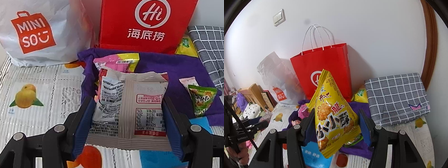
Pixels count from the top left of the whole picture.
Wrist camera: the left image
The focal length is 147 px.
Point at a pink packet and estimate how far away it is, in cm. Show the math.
Position in the image: (115, 62)
Opposite edges: (95, 64), (137, 62)
Span in the image = √((137 − 95)² + (64 − 62)²) = 42 px
Actual span ≈ 9.2 cm
Distance from the camera = focal length × actual span ÷ span in the image = 147 × 9.2 ÷ 42 = 32.2 cm
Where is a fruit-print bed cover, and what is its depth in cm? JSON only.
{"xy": [34, 111], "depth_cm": 25.0}
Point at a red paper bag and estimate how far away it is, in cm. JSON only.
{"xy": [149, 9], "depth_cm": 31.0}
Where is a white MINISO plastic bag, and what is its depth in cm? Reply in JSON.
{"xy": [32, 9], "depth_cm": 21.8}
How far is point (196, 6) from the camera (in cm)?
44.5
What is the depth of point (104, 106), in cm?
10.2
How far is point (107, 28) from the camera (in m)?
0.336
